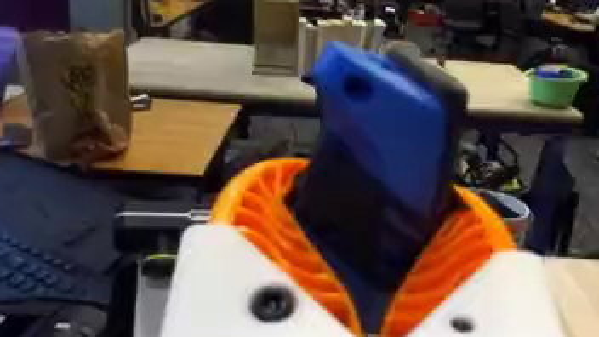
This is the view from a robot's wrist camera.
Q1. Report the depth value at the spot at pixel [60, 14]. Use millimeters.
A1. about 1830 mm

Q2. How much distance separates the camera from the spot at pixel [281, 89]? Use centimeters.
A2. about 232.7 cm

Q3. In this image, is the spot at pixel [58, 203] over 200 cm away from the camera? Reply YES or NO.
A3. NO

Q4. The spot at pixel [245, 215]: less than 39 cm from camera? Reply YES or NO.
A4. YES

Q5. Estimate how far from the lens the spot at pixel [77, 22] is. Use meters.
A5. about 3.143 m

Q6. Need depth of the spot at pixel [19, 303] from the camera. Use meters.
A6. about 0.414 m

